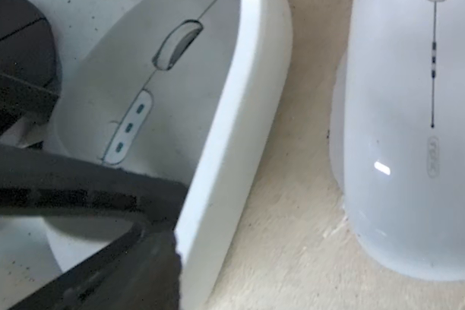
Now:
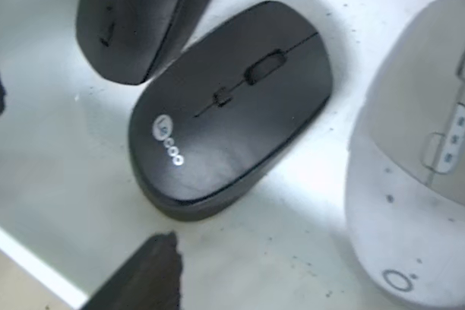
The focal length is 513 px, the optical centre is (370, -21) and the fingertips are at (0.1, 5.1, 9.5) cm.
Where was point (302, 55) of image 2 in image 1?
[19, 43]
